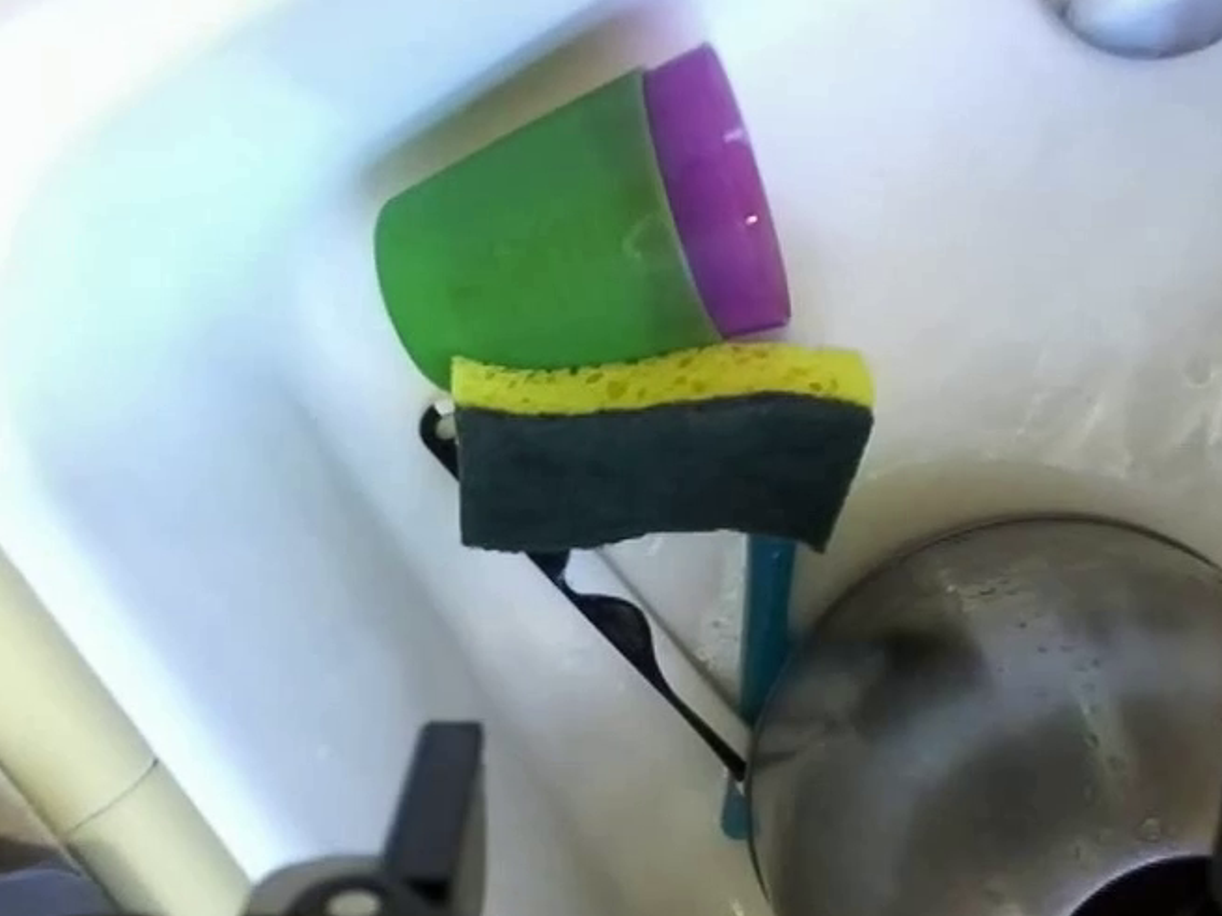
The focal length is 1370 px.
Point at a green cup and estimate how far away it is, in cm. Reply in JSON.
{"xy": [532, 254], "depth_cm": 35.3}
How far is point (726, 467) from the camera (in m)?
0.372
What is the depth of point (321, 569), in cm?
38.2
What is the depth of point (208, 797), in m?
0.316
